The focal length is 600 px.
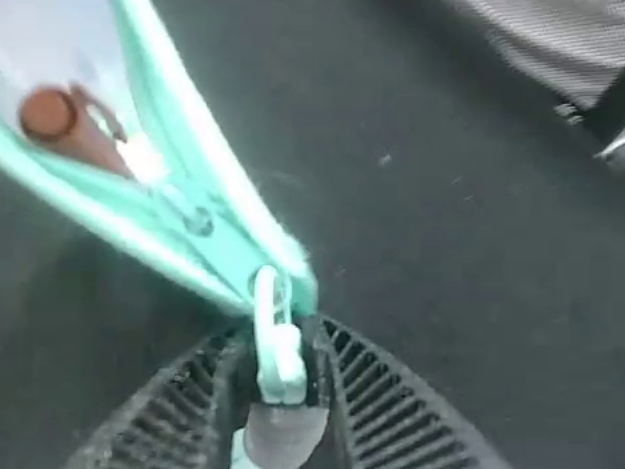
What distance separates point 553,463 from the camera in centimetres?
30.8

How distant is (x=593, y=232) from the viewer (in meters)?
0.427

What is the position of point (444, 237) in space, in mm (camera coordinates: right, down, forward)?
(82, 2, 375)

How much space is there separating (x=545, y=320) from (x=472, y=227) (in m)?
0.073

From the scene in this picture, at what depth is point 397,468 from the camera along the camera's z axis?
8.7 cm

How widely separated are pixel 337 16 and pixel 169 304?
0.289 m

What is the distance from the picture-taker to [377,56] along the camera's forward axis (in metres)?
0.465

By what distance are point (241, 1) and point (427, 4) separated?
0.178m

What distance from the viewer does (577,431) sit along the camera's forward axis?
1.062 feet

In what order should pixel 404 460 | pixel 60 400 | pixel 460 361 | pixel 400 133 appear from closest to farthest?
pixel 404 460 → pixel 60 400 → pixel 460 361 → pixel 400 133

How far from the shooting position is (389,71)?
458mm

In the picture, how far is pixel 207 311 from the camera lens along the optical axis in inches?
11.53

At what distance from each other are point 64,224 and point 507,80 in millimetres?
372

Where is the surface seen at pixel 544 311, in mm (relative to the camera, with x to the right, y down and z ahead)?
(142, 47, 367)

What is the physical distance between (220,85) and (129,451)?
0.328 meters

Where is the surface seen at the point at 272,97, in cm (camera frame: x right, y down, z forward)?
(-2.6, -8.9, 39.8)

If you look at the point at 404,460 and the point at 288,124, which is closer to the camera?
the point at 404,460

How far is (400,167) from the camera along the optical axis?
399 mm

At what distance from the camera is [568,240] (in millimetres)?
413

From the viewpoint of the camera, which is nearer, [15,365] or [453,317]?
[15,365]

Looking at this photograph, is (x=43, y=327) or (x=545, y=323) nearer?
(x=43, y=327)

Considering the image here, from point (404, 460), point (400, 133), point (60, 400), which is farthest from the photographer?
point (400, 133)

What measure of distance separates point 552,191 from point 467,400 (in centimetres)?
19.6
